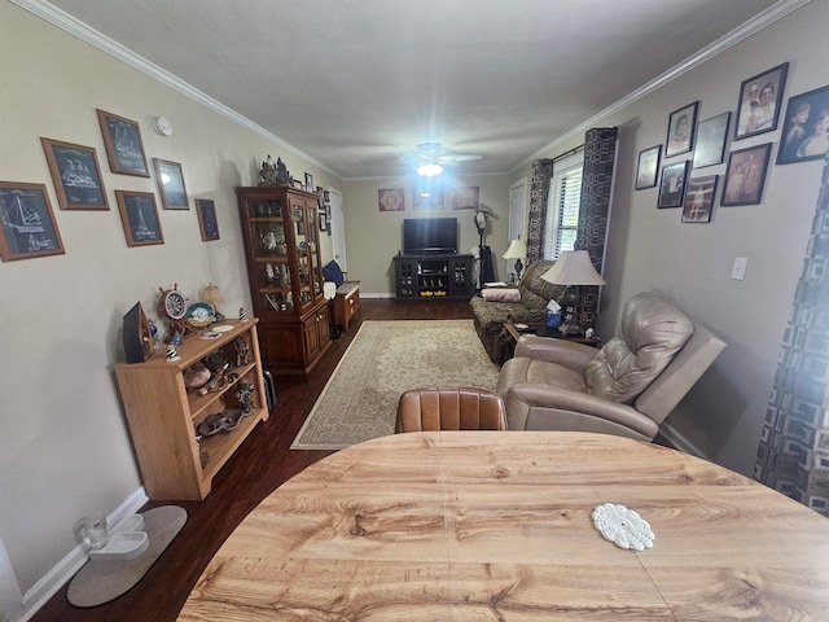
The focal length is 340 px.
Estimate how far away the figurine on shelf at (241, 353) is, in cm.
247.1
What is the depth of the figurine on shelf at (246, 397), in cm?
248.6
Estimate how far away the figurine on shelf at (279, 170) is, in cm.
304.5
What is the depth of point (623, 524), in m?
0.796
